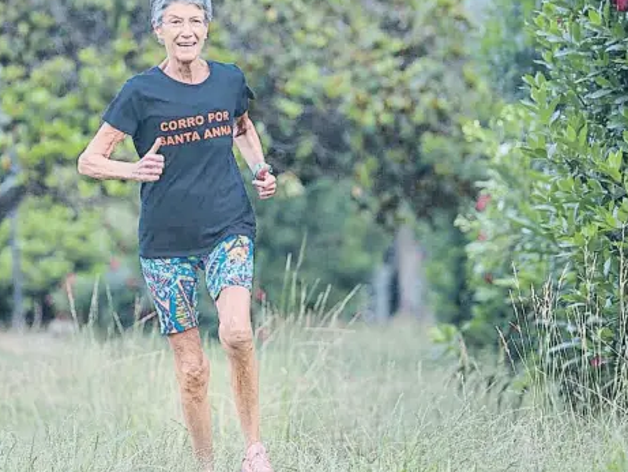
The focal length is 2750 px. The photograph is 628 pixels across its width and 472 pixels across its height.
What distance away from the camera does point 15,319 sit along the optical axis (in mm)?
30707

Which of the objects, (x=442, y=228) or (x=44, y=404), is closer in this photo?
(x=44, y=404)

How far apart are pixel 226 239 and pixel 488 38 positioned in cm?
806

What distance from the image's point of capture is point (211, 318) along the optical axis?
90.1 feet

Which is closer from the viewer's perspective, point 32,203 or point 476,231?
point 476,231

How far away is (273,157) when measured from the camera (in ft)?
79.1

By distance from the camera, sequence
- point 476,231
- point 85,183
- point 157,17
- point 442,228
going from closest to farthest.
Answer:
point 157,17 < point 476,231 < point 85,183 < point 442,228

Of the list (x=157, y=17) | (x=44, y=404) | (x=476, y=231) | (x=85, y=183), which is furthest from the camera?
(x=85, y=183)

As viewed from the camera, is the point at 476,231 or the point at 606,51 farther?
the point at 476,231

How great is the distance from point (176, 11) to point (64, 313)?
20114mm

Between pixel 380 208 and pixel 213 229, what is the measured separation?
588 inches

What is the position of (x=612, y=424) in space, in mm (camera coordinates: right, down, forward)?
(1229, 777, 11336)

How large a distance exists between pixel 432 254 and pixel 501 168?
1250cm

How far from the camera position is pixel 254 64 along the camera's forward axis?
22881 mm

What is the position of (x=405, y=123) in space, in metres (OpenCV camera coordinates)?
(0.79, -0.97, 23.68)

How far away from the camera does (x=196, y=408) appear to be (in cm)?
1137

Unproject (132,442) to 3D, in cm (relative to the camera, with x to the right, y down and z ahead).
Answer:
(-84, 95, 1271)

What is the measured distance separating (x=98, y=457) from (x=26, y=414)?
5.02 m

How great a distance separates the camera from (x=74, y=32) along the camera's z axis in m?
24.2

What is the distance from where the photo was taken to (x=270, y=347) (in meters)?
20.0

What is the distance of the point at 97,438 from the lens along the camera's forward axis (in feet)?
36.6

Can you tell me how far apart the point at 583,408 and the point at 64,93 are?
11.0 m

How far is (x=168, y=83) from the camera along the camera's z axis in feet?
36.4
